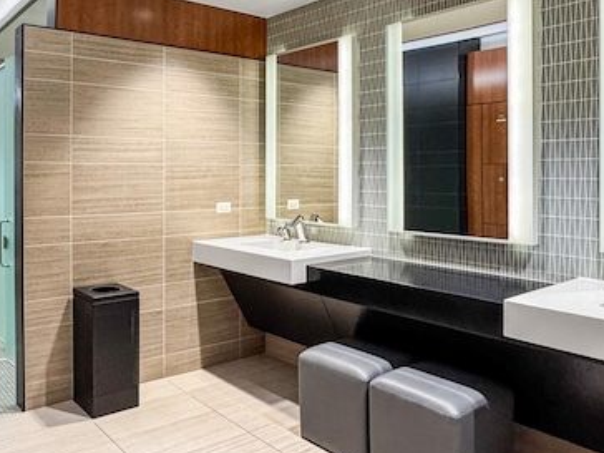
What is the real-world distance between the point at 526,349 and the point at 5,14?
13.3 feet

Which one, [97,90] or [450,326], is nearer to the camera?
[450,326]

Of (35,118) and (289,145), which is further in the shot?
(289,145)

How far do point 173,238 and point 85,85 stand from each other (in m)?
1.16

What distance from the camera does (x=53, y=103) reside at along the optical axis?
302 centimetres

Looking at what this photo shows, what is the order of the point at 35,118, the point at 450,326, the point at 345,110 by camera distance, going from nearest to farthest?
the point at 450,326, the point at 35,118, the point at 345,110

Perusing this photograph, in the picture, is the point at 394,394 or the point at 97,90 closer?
the point at 394,394

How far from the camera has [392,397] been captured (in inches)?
101

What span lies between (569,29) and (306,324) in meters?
2.21

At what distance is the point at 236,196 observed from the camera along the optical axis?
4.00 metres

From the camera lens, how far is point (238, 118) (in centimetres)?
396

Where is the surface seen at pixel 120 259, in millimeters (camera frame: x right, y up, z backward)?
(-1159, -212, -3414)

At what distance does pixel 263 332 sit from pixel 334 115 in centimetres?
176

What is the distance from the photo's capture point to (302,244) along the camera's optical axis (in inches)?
144

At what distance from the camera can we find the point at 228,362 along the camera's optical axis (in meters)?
4.10

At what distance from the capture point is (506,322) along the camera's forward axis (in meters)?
2.25

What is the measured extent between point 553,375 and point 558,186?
817 millimetres

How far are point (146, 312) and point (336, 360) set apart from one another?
1.38 m

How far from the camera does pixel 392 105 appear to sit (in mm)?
3298

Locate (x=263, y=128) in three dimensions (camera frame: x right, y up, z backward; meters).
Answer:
(-0.30, 0.74, -4.12)

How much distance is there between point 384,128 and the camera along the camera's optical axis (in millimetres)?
3351

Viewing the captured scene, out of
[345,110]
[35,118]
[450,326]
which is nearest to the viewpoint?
[450,326]

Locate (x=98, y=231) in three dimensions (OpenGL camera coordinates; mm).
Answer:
(-1261, -33, -3292)
